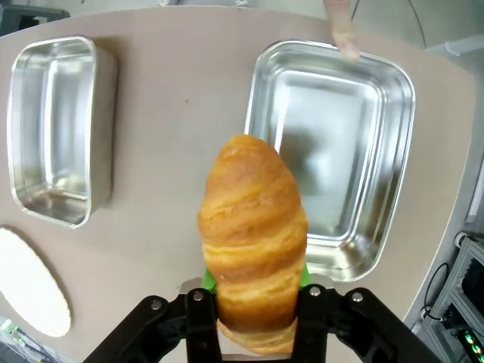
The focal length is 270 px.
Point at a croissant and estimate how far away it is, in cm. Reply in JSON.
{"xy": [253, 234], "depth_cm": 9.9}
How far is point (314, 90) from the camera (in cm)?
23.2
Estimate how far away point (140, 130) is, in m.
0.259
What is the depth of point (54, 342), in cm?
40.0
